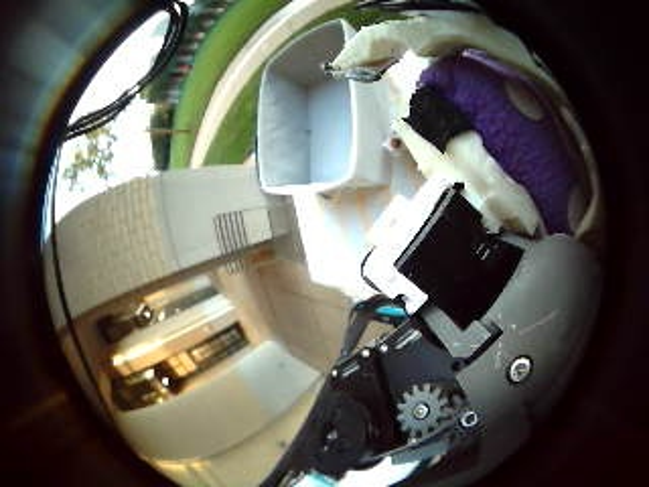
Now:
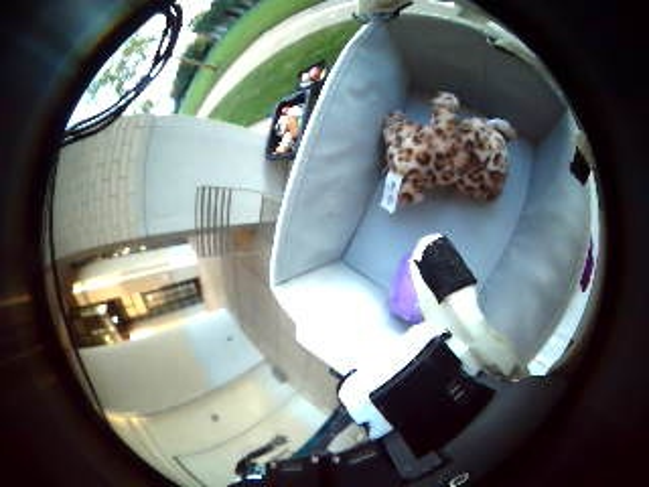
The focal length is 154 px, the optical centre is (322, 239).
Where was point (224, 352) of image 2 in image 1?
[278, 379]
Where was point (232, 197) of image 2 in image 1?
[244, 218]
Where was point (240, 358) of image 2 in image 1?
[296, 380]
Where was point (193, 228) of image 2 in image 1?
[219, 254]
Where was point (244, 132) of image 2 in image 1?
[239, 168]
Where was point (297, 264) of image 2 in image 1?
[276, 176]
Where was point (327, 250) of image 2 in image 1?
[294, 172]
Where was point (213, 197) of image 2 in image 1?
[229, 222]
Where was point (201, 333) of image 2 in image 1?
[253, 368]
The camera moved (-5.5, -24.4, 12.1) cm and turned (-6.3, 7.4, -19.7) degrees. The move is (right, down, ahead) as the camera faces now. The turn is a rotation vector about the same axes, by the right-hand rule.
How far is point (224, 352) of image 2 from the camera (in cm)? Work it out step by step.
In image 1: (278, 379)
Lens distortion: too large to triangulate
Depth ≈ 247.6 cm
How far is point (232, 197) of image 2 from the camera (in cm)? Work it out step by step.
In image 1: (244, 218)
Lens distortion: too large to triangulate
Depth ≈ 106.5 cm
